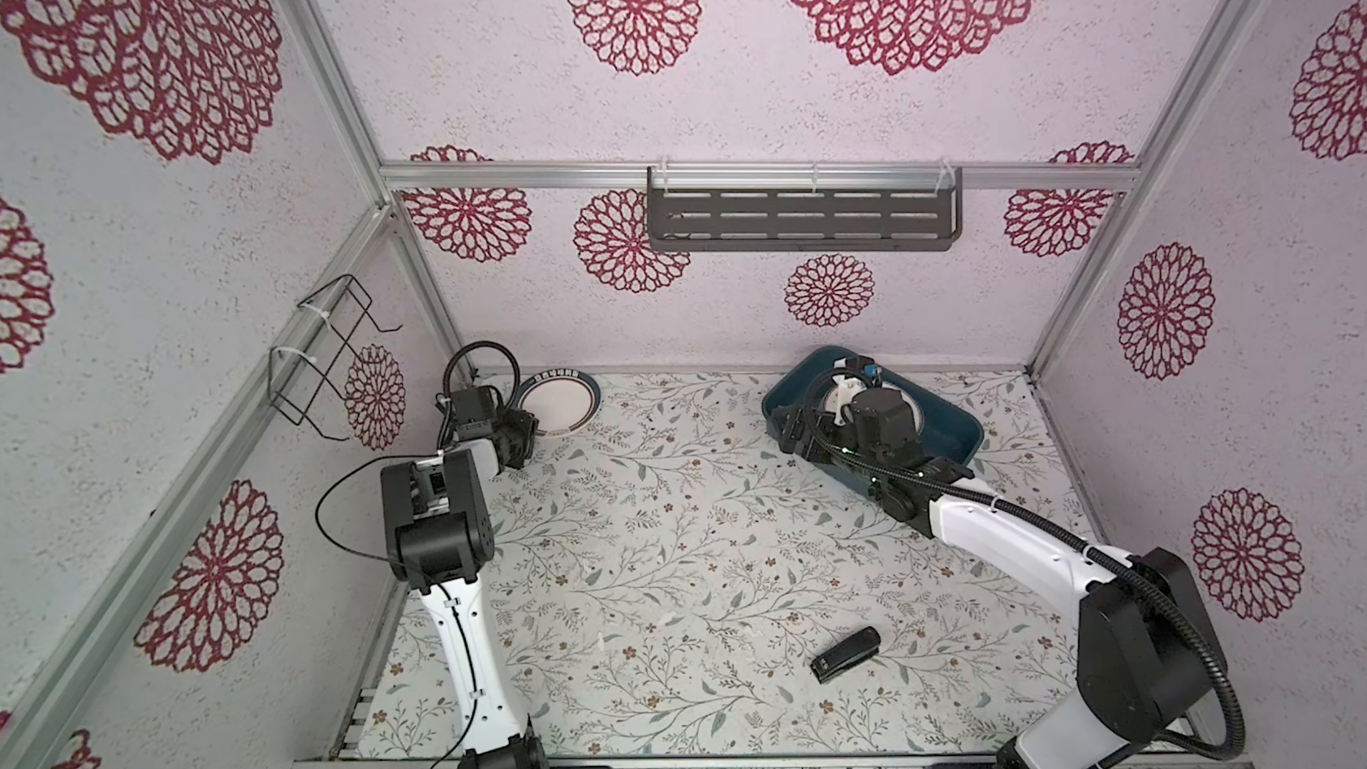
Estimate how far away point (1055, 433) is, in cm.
120.7
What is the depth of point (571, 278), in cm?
112.1
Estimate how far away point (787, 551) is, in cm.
98.4
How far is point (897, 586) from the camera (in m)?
0.95
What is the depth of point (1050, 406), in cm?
125.7
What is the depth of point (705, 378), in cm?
123.7
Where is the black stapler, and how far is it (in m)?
(868, 640), 0.848 m
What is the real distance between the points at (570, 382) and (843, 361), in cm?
62.6
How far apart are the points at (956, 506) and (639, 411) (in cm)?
71.1
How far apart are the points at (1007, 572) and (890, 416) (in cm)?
19.1
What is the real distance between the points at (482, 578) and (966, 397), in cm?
95.2
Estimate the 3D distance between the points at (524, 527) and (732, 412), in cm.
43.9
